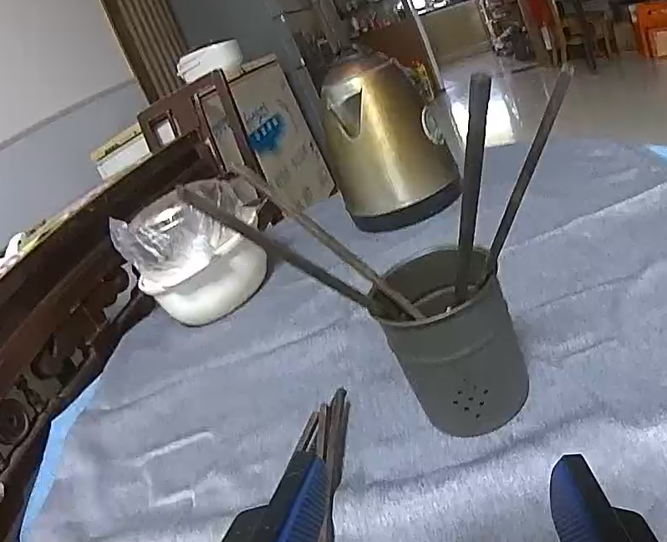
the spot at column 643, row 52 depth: 132 inches
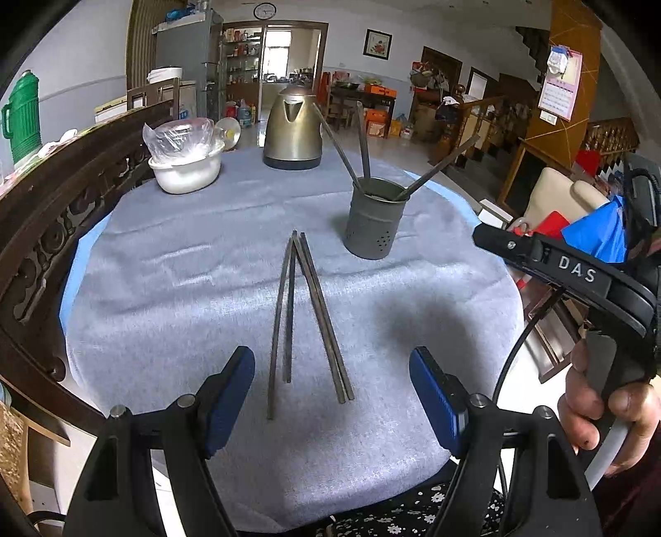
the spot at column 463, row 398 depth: 3 inches
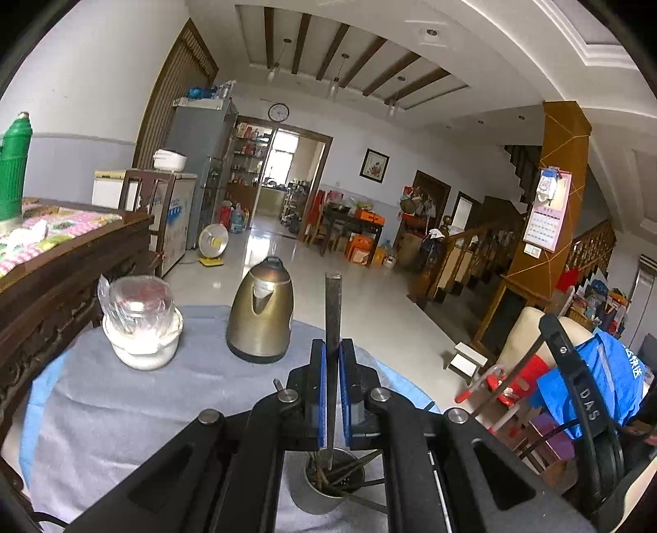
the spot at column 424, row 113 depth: 127 inches
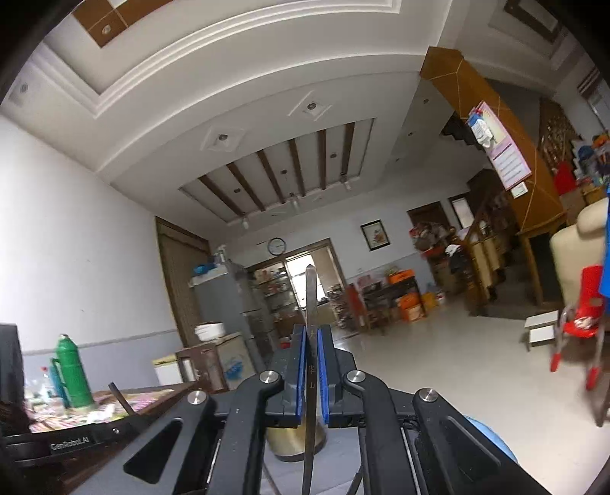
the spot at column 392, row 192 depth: 193 inches
